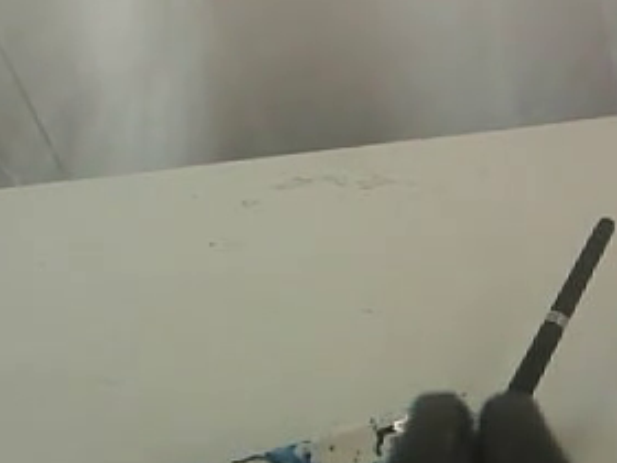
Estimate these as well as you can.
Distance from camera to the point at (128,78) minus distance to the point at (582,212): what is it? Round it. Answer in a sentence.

The point at (128,78) is 20 centimetres farther back.

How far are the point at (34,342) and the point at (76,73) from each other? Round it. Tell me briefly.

Somewhere around 23 centimetres.

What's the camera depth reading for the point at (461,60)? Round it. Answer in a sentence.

It's roughly 68 centimetres from the lens.

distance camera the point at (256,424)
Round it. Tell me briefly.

Roughly 51 centimetres.

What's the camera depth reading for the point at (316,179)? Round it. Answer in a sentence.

It's about 64 centimetres away.

